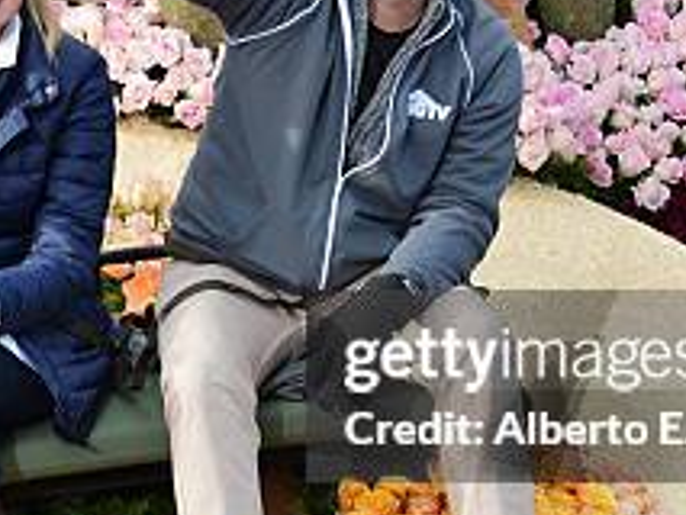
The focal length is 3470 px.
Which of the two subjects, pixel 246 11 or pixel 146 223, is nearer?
pixel 246 11

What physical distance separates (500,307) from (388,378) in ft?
4.35

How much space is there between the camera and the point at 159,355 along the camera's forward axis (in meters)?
6.73

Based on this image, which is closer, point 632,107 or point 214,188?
point 214,188

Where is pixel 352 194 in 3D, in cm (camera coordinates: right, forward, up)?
(2, 661, 12)

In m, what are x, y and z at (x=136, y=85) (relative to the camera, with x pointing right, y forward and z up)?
(-0.51, 8.51, 0.42)

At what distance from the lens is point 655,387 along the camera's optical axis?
301 inches

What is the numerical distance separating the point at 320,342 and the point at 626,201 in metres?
2.39

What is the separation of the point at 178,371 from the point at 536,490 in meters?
1.05

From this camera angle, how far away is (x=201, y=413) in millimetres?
6306

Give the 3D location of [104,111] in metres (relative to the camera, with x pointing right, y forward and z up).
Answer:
(-0.45, 6.50, 0.27)

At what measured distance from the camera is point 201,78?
8549 mm

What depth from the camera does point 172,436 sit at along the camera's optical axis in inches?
250

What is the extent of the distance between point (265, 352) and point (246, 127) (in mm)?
435

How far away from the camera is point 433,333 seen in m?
6.50

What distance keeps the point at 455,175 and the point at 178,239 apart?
55 centimetres

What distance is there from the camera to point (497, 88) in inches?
261

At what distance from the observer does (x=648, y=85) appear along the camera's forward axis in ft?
29.7

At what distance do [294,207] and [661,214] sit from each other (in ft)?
7.87

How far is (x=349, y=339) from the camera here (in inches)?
257
